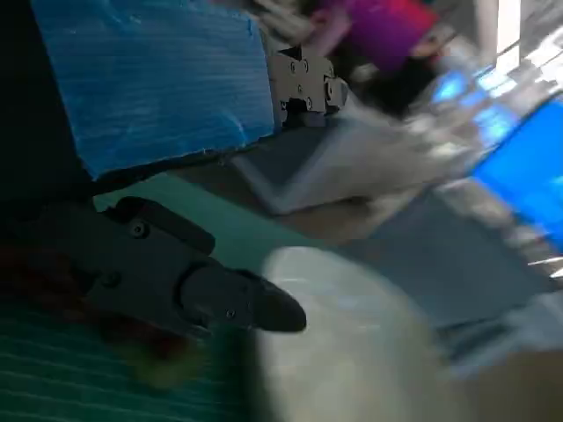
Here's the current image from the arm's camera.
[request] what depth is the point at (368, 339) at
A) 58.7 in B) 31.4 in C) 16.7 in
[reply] C
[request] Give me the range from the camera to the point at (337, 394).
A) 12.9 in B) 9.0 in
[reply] A
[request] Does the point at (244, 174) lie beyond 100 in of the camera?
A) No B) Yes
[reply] A
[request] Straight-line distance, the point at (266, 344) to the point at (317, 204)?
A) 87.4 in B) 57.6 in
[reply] A
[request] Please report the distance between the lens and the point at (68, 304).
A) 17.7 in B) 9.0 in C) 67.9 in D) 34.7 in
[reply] B
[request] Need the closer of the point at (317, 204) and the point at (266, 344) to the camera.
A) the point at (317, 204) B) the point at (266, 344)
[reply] B
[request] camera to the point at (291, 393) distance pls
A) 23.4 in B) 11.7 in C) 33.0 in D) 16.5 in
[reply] B
